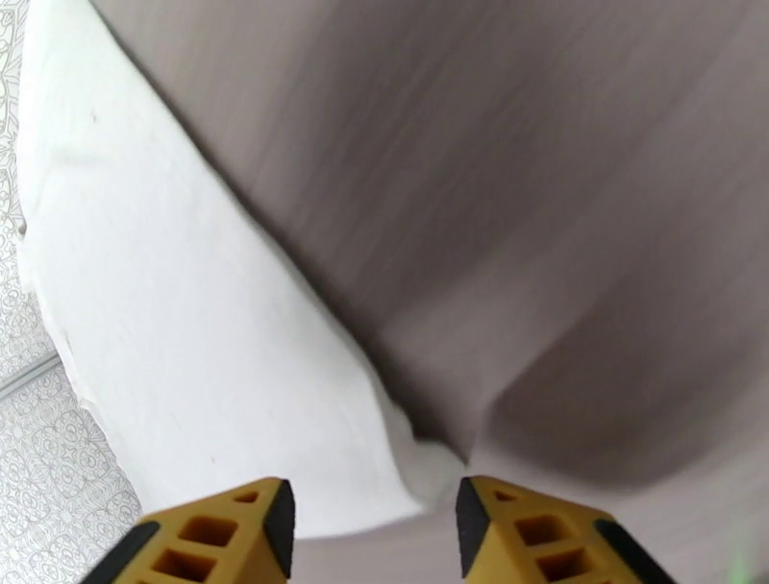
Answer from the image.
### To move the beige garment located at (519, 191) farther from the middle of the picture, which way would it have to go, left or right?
Right.

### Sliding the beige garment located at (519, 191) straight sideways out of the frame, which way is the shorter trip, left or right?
Right.

